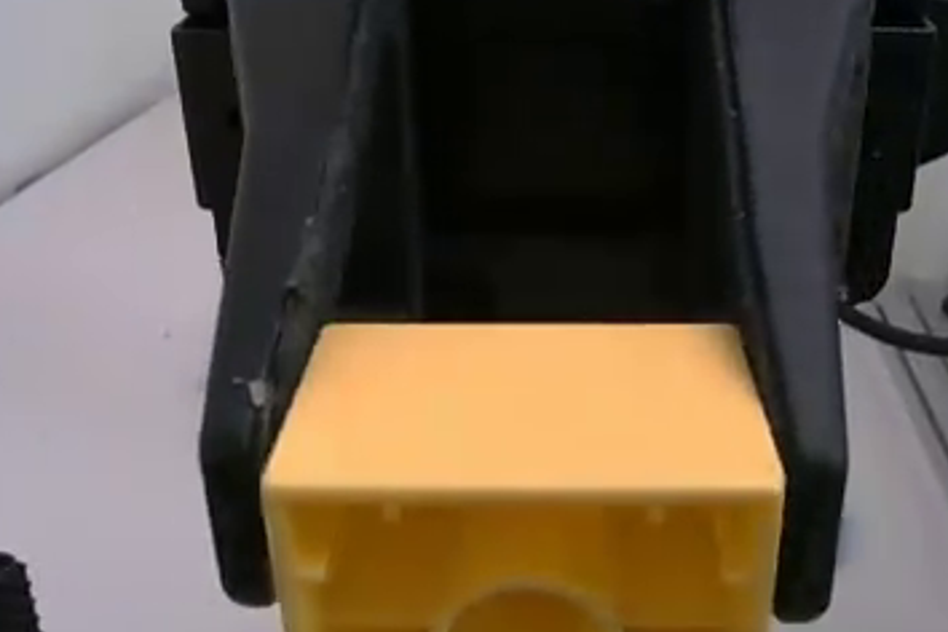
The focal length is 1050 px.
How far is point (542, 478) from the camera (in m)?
0.06
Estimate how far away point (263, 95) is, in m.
0.09
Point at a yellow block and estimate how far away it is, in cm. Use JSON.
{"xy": [523, 413], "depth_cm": 6.6}
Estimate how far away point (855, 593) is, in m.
0.57
